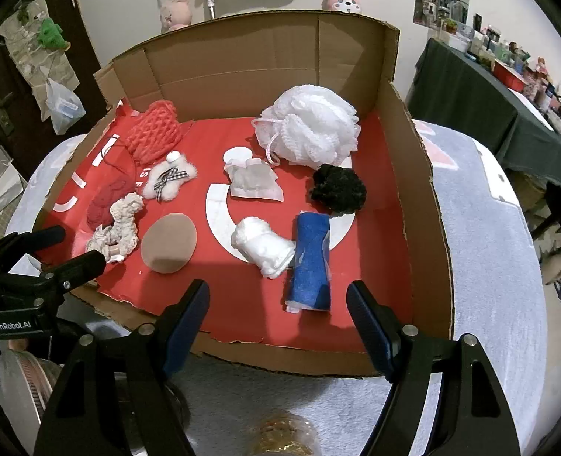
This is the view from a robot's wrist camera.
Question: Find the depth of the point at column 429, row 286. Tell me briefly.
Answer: Roughly 3.9in.

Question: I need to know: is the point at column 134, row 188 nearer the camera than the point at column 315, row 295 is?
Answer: no

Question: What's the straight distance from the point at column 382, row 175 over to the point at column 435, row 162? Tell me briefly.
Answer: Roughly 4.0in.

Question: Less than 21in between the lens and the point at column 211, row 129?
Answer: yes

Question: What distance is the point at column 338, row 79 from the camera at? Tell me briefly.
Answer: Close to 8.1in.

